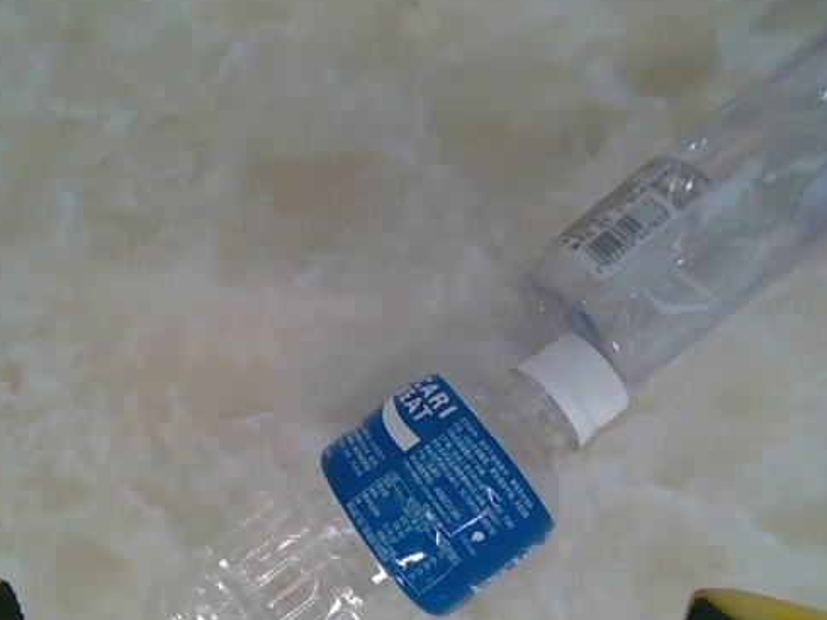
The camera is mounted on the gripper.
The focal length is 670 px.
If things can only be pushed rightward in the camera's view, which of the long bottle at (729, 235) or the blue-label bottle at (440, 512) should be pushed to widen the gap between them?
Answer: The long bottle.
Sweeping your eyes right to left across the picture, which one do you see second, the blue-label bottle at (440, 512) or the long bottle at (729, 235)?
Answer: The blue-label bottle.
